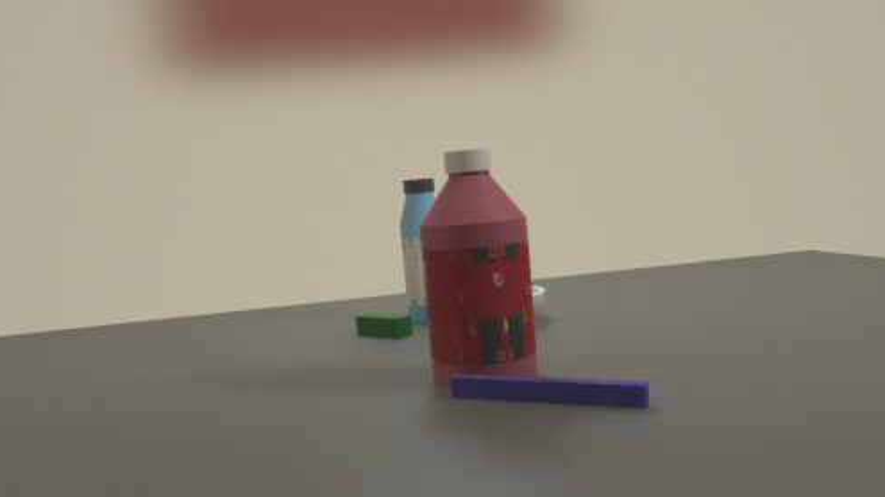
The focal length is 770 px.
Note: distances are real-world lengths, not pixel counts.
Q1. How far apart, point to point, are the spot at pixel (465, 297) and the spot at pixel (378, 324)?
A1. 22.0 cm.

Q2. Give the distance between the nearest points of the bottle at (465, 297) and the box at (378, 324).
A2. 13.2 cm.

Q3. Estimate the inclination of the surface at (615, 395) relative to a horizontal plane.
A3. 90°.

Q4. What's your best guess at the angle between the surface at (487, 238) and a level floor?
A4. 90°.

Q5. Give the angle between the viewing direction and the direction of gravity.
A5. 86°.

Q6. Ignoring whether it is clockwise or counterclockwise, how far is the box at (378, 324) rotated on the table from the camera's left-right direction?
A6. 40°.

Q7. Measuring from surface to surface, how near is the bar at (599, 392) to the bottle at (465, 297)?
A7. 0.9 cm.

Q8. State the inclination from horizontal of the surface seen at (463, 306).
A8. 90°.

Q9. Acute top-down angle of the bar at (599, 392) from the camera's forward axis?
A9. 61°.

